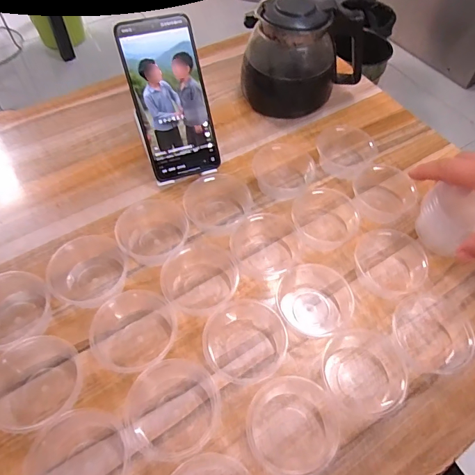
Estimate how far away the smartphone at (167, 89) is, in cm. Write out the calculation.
Opposite edges: (150, 16), (190, 176)
Real size across the line of sight ≈ 17.6 cm
Size in pixels = sqrt((190 - 150)^2 + (176 - 16)^2) = 165 px
Focal length ≈ 400 px
Distance from the camera = focal length * real size / size in pixels = 400 * 17.6 / 165 = 42.7 cm
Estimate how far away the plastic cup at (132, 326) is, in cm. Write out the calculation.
Opposite edges: (89, 331), (176, 331)
Real size across the line of sight ≈ 7.5 cm
Size in pixels = 176 - 89 = 87 px
Distance from the camera = focal length * real size / size in pixels = 400 * 7.5 / 87 = 34.5 cm
